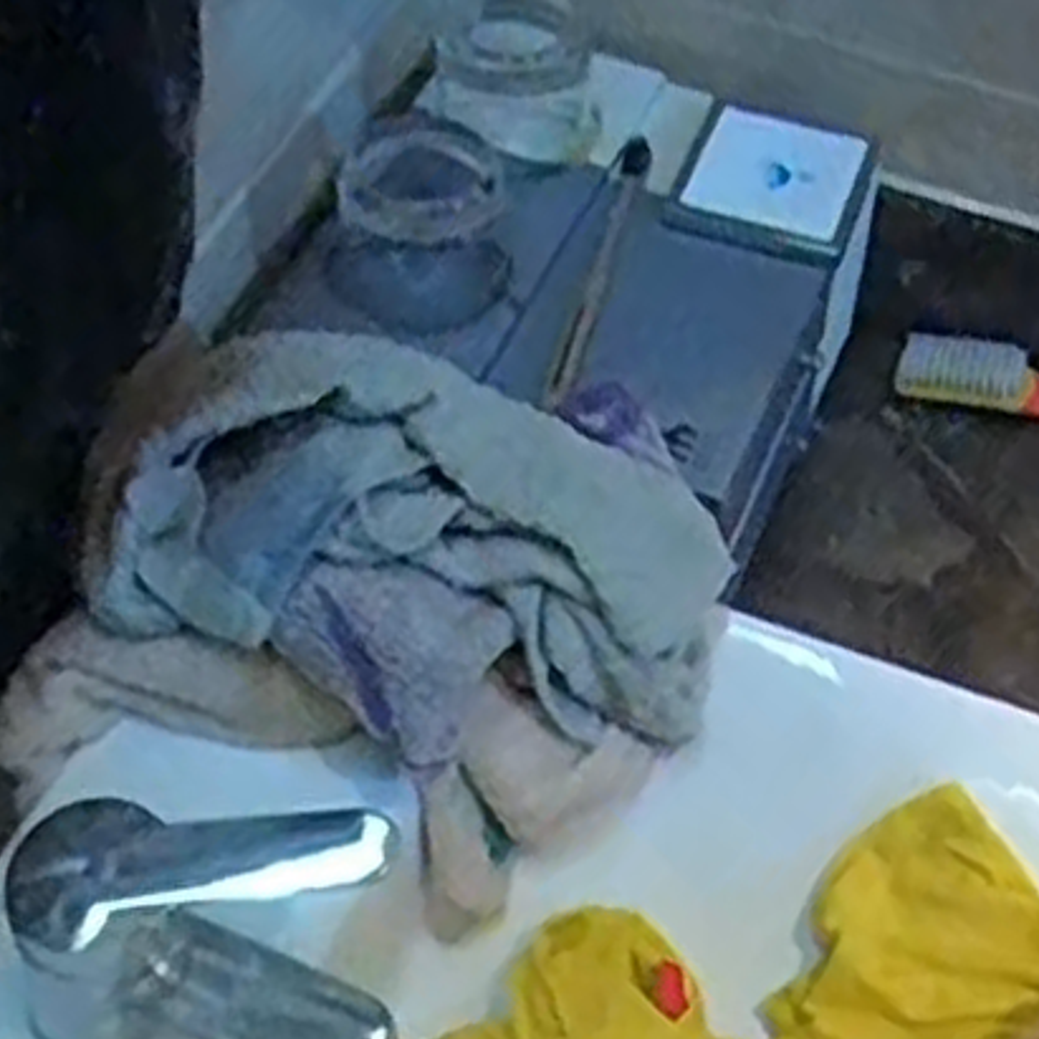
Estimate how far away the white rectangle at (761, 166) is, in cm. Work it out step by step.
Edges: (698, 149), (853, 194)
Physical span ~ 7.8 cm
Span in the image = sqrt((853 - 698)**2 + (194 - 149)**2) = 161 px
Focal length ~ 1630 px
Distance = focal length * physical span / span in the image = 1630 * 7.8 / 161 = 79.0 cm
